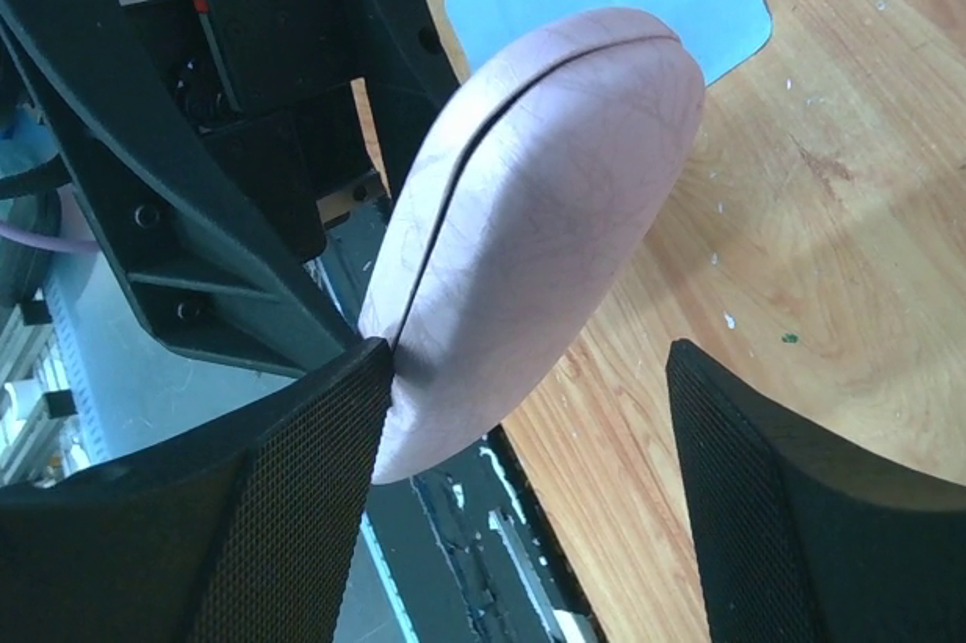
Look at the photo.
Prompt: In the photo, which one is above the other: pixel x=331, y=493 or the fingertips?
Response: the fingertips

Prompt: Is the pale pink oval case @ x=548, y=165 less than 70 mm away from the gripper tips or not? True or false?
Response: true

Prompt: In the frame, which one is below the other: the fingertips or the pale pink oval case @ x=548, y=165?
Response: the fingertips

